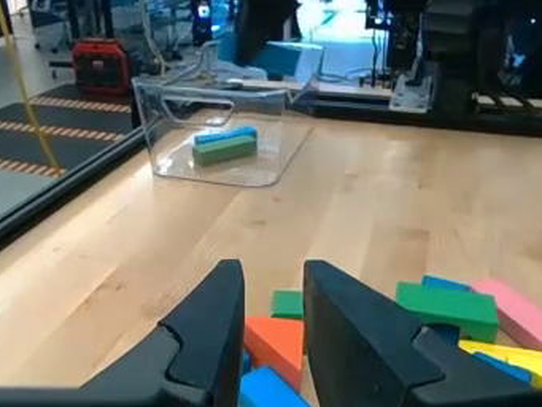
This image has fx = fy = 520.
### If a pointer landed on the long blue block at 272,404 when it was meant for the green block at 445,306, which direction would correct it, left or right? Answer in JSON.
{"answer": "right"}

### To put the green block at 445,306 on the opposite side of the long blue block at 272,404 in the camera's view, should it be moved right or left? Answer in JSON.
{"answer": "left"}

